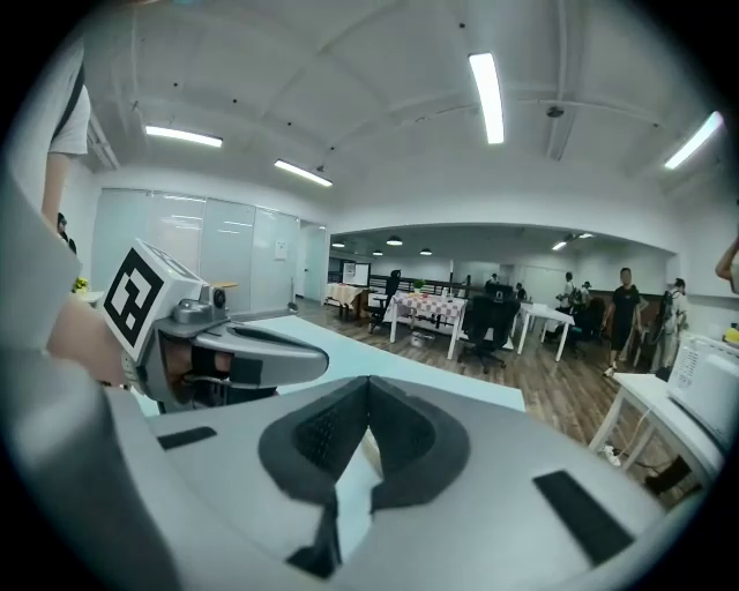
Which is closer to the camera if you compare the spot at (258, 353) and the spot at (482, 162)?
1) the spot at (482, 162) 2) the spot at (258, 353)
2)
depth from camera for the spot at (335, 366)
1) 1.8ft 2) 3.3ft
1)
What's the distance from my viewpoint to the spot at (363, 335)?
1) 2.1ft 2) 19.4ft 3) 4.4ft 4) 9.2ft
4)
